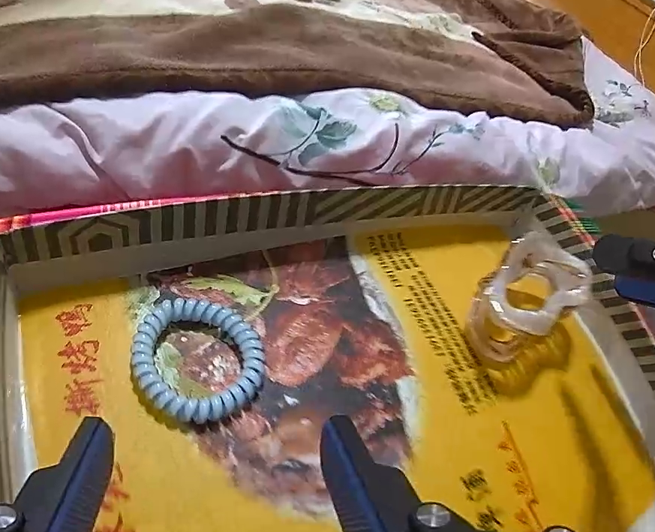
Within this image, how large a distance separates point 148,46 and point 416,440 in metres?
0.501

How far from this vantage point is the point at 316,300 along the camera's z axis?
8.38 inches

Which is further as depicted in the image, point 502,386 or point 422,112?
point 422,112

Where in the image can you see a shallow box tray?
[225, 220]

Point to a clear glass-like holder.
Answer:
(525, 305)

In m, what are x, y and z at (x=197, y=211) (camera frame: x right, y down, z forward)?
(-0.056, -0.024, 0.195)

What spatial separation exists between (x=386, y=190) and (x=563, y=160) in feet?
1.732

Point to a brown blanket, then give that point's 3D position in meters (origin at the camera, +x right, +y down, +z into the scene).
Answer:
[149,28], at (-0.214, -0.318, 0.517)

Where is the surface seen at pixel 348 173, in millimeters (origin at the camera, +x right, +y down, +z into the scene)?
(23, -91, 451)

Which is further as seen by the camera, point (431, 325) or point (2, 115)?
point (2, 115)

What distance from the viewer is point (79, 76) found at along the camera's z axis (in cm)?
38.0

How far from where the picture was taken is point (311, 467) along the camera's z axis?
158mm

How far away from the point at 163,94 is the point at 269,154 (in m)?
0.121

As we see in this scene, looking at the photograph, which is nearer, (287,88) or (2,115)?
(2,115)

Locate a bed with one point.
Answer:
[149,140]

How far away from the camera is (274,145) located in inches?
16.45

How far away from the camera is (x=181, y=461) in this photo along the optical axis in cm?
14.5

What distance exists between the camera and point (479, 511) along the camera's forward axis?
0.534ft

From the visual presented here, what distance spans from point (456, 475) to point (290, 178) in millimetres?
319

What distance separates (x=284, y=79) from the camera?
1.577ft

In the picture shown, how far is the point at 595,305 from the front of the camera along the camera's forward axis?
0.263 meters

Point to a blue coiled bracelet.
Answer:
[198,364]
